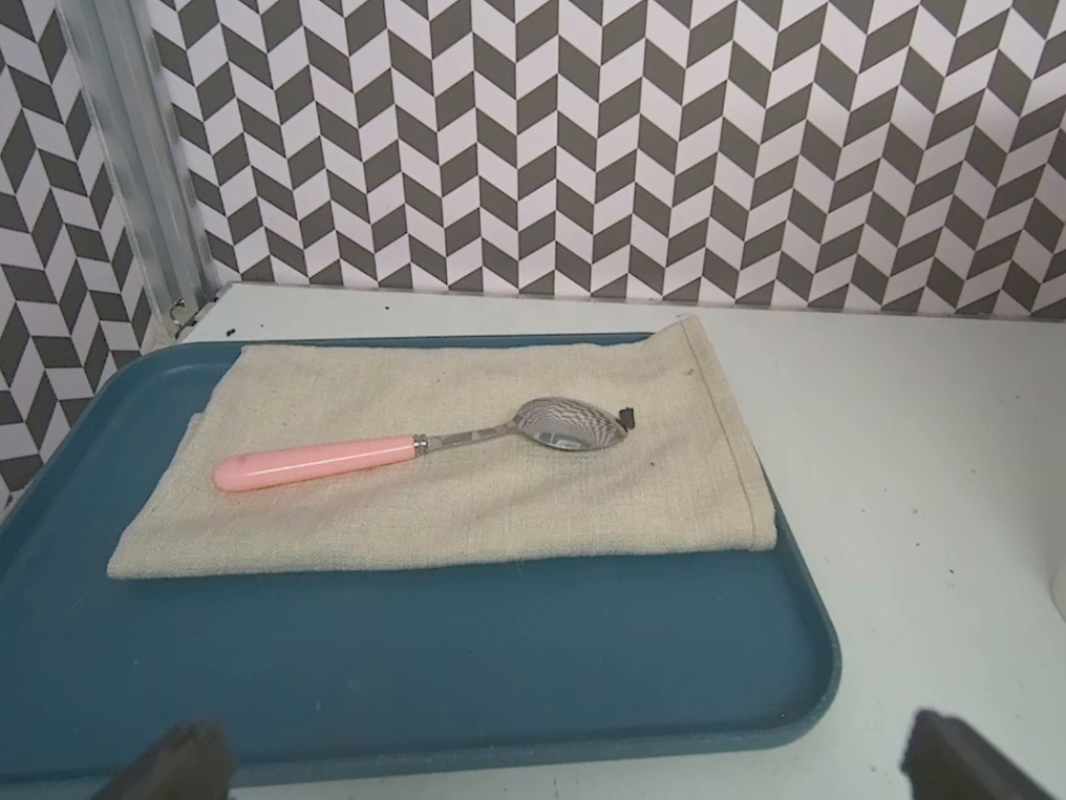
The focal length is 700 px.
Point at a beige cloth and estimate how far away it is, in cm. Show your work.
Position in the image: (508, 498)
Endpoints: (172, 464), (747, 432)
Size in the image = √((747 - 172)² + (464 - 432)²) = 576 px
Physical size ≈ 26.4 cm
Distance from the camera = focal length · physical size / size in the image = 700 · 26.4 / 576 = 32.1 cm
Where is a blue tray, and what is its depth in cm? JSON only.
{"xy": [361, 673], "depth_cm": 24.5}
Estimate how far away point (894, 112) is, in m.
0.445
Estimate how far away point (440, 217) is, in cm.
49.4
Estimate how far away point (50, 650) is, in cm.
25.4
